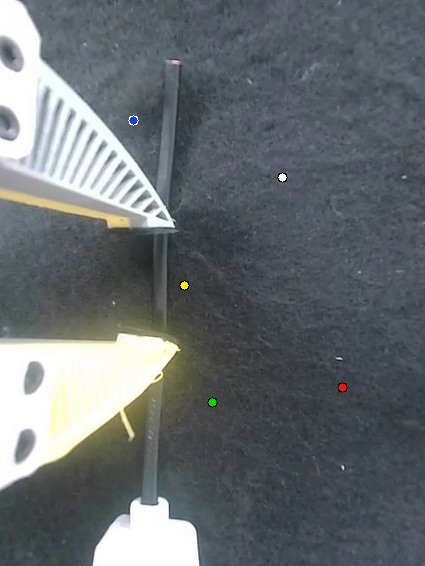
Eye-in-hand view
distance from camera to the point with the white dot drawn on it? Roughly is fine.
Roughly 12 cm.
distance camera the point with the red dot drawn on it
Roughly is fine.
Roughly 12 cm.
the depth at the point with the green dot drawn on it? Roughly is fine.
Roughly 12 cm.
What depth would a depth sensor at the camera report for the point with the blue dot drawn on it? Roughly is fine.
Roughly 12 cm.
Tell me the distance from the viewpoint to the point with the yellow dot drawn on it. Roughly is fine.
Roughly 12 cm.
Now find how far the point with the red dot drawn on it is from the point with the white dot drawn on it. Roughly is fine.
Roughly 6 cm.
